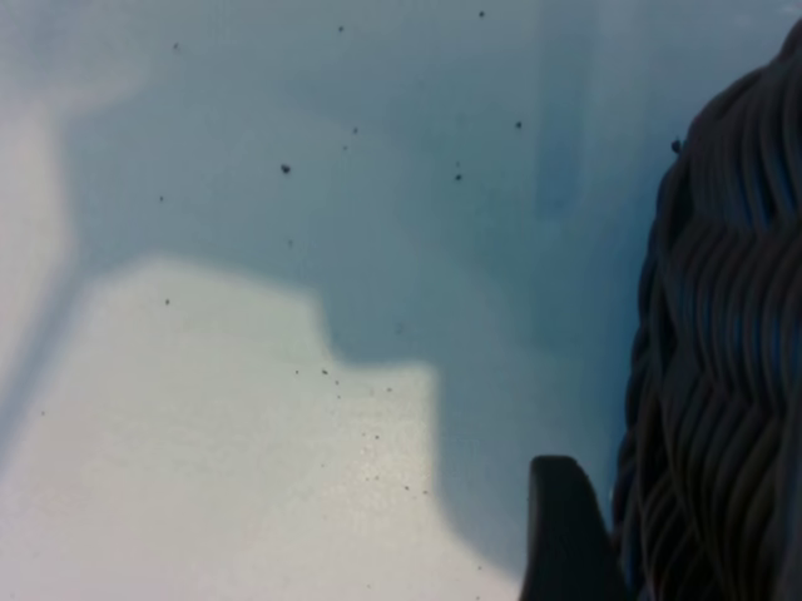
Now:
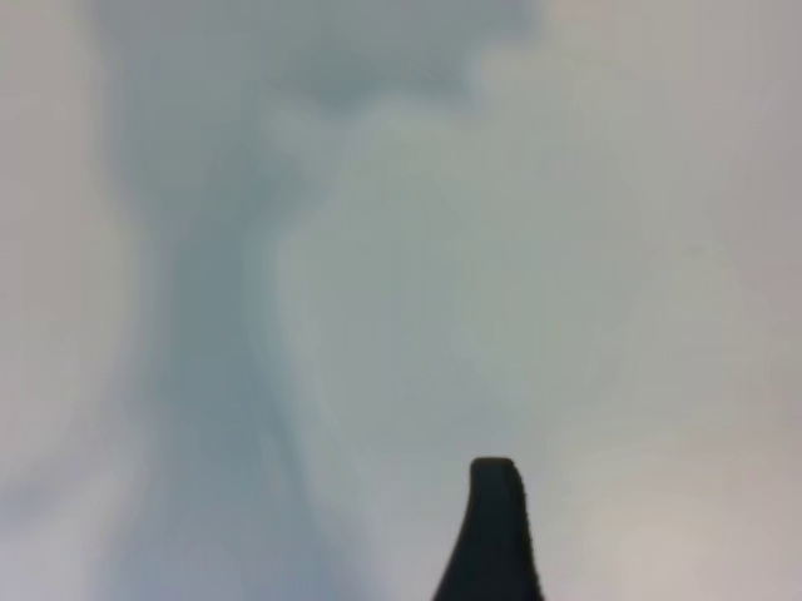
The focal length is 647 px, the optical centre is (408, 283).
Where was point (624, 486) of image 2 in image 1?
out of view
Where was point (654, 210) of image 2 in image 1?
out of view
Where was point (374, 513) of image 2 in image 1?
out of view
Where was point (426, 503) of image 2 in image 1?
out of view
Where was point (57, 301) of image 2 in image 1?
out of view
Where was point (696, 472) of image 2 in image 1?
out of view
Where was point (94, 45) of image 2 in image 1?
out of view
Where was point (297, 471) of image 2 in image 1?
out of view
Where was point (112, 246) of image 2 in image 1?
out of view
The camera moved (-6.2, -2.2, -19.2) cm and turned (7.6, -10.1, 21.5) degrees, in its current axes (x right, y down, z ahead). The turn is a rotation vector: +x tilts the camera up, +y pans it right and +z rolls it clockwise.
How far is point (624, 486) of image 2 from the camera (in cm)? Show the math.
Same point in image 1: out of view, so can't triangulate
Depth by eye ≈ 29.3 cm
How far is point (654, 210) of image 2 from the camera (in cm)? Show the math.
Same point in image 1: out of view, so can't triangulate
Depth by eye ≈ 28.1 cm
